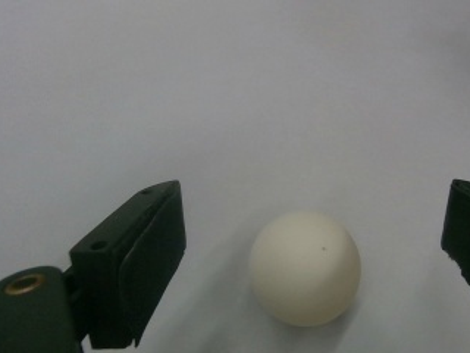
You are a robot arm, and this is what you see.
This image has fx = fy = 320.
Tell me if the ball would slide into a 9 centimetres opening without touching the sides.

Yes

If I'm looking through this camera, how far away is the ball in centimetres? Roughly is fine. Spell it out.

Ten centimetres

